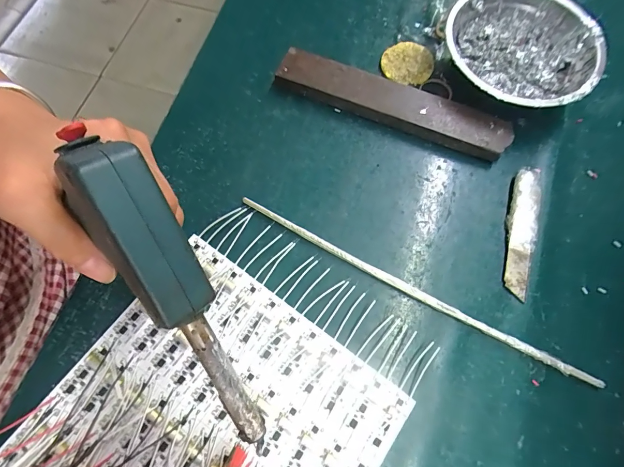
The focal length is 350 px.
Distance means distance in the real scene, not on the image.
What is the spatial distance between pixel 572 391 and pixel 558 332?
38mm

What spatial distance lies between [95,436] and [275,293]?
14.2cm

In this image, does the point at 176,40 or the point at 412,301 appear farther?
the point at 176,40

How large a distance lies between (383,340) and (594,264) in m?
0.17

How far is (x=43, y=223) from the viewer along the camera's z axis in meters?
0.17

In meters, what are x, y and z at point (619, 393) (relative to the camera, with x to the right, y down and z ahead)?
(0.206, 0.107, 0.234)

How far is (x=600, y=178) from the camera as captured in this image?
0.28m

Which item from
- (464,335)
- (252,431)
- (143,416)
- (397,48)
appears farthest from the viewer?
(397,48)

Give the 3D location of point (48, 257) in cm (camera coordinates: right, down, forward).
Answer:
(-24.9, 2.2, 32.9)

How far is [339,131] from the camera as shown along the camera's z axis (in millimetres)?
298

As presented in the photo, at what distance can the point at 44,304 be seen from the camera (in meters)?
0.31

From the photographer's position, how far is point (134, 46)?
153.3 centimetres

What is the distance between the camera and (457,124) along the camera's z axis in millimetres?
279

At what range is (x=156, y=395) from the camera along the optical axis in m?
0.23

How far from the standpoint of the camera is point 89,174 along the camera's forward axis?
13.3 centimetres

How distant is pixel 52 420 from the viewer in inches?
8.76

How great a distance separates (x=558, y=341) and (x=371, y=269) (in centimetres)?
13.8

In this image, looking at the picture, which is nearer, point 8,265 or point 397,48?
point 8,265

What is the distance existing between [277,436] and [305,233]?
13.7cm

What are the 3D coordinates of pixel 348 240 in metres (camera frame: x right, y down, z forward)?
(0.027, 0.005, 0.263)

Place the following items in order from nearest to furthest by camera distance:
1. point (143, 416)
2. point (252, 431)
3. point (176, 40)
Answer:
point (252, 431)
point (143, 416)
point (176, 40)

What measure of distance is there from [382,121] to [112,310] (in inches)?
10.01
